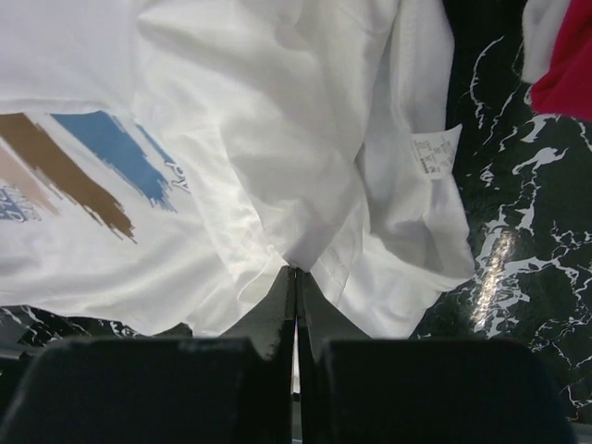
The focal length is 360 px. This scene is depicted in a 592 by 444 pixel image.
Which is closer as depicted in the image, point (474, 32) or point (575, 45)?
point (575, 45)

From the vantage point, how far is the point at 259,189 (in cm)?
17.0

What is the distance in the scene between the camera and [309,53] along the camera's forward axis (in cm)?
14.4

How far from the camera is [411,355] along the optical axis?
0.033 meters

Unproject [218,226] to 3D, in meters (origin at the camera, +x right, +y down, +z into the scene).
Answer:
(-0.048, 0.000, 0.217)

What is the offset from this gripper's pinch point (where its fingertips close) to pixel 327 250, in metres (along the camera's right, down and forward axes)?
(0.014, -0.009, 0.013)

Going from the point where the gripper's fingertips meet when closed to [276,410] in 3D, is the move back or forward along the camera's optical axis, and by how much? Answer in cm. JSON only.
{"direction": "back", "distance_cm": 9.0}

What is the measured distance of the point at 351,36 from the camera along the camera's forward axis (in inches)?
5.30

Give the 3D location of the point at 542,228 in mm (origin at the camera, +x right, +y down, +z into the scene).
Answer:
(137, 1, 202)

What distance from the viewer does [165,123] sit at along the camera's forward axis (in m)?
0.178

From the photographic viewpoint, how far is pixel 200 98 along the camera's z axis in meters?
0.160

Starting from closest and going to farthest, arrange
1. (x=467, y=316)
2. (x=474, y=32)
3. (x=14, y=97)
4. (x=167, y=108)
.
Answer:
(x=474, y=32), (x=167, y=108), (x=14, y=97), (x=467, y=316)

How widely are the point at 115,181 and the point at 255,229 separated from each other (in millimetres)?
104

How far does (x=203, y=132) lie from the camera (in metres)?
0.178

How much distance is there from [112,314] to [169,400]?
37.8 centimetres

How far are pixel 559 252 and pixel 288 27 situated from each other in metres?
0.198

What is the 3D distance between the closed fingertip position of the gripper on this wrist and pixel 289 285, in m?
0.032

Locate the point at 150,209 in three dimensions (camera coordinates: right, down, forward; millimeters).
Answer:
(-103, -11, 250)

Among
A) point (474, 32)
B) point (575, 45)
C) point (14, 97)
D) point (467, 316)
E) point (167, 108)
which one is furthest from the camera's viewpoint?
point (467, 316)

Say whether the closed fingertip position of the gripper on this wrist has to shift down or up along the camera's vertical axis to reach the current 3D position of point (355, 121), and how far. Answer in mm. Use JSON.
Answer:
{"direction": "up", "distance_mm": 66}

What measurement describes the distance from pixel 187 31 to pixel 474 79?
0.403 feet

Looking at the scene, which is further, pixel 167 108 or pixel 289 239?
pixel 167 108

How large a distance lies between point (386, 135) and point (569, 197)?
0.104 metres

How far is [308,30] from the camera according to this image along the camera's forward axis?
14.0 centimetres

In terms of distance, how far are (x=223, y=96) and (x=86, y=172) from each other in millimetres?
137

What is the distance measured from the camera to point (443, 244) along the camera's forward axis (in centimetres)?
21.1

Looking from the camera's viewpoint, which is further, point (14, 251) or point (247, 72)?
point (14, 251)
